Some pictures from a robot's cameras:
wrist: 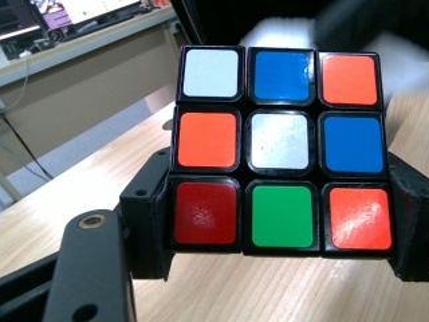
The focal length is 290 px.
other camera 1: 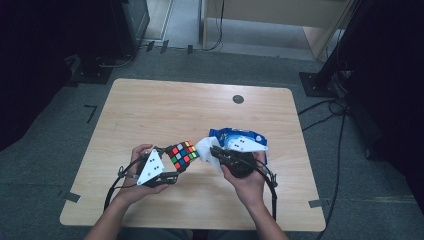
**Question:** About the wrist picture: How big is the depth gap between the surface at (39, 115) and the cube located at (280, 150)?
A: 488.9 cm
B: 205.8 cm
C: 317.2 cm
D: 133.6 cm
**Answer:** D

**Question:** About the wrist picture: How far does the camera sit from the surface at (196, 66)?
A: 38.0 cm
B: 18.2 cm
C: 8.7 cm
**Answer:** C

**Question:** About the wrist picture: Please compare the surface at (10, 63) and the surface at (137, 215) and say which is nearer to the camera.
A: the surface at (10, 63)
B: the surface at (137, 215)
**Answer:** B

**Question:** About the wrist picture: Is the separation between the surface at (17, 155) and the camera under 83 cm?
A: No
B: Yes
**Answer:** A

